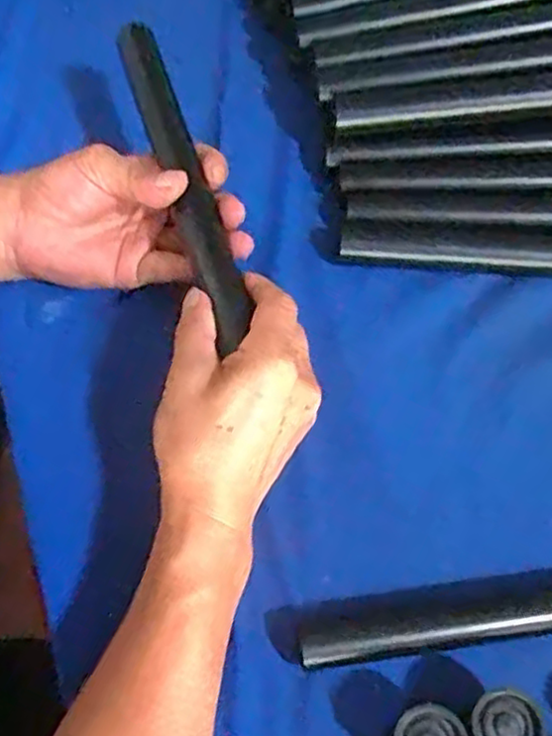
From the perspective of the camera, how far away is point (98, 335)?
1.452 feet

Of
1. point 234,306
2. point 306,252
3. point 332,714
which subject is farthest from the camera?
point 306,252

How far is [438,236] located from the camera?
1.561 ft

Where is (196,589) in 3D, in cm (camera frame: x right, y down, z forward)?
(-3.7, 10.4, 30.5)

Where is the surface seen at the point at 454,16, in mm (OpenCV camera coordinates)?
(121, -235, 534)

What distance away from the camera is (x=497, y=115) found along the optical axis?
501 mm

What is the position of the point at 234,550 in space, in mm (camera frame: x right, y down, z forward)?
(-21, 92, 329)

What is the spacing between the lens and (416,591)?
367 mm

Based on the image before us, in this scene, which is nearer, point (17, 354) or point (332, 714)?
point (332, 714)

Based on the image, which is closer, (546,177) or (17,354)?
(17,354)

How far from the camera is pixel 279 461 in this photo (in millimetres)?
351

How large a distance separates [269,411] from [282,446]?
0.087 ft

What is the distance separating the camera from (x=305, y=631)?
1.134 feet

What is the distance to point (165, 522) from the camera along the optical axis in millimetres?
322

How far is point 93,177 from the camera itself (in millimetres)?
416

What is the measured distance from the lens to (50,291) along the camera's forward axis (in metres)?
0.45

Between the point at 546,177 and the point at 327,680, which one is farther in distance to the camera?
the point at 546,177

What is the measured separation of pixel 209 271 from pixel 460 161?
20.4cm

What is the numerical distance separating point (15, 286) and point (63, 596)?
205 mm

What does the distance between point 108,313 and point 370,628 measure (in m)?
0.25

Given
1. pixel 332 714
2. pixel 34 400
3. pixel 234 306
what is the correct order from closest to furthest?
pixel 332 714, pixel 234 306, pixel 34 400

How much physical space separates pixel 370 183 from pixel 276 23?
0.551 feet

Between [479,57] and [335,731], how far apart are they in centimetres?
44.4
